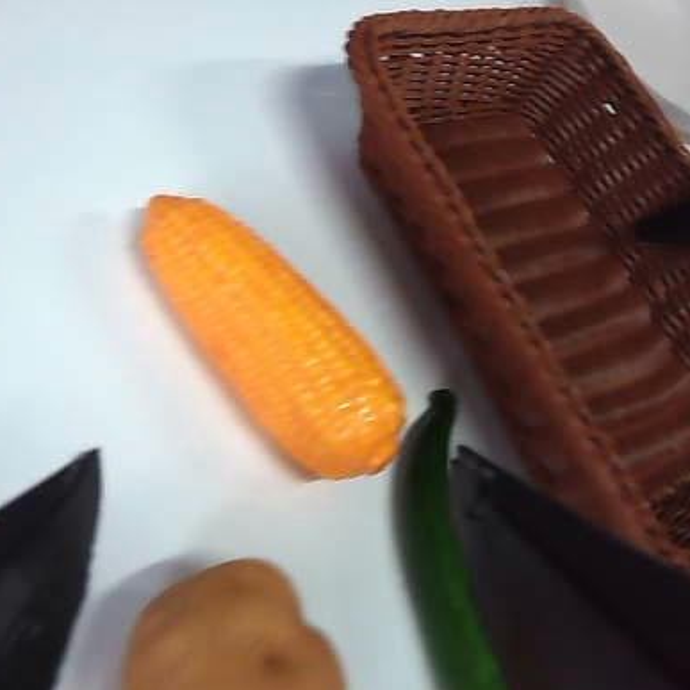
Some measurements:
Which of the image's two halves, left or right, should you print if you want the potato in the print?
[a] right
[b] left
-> b
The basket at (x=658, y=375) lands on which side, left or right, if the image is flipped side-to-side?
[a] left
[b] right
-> a
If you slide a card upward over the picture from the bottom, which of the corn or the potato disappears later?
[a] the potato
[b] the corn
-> b
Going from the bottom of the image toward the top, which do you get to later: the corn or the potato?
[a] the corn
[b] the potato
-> a
